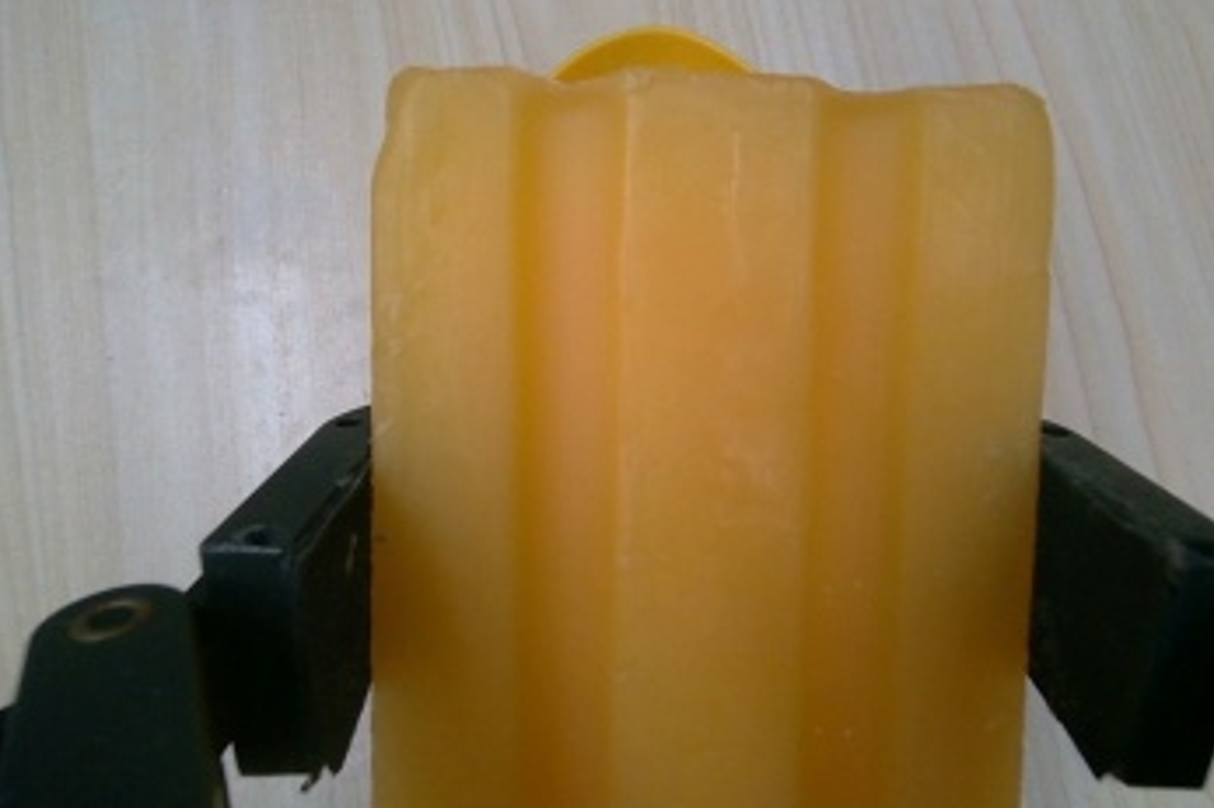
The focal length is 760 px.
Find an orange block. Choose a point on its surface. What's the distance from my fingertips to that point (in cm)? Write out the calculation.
Where the fingertips would meet: pixel (671, 432), depth ≈ 11.2 cm
Orange block: pixel (711, 442), depth ≈ 7.3 cm
Forward = object depth - fingertip depth = 7.3 - 11.2 = -3.9 cm
Right of the fingertips ≈ 0.1 cm
Down from the fingertips ≈ -0.1 cm
Straight-line distance = √(forward² + right² + down²) = √((-3.9)² + 0.1² + (-0.1)²) = 3.9 cm
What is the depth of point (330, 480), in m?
0.08
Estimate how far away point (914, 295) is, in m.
0.07
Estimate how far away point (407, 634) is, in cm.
7.7
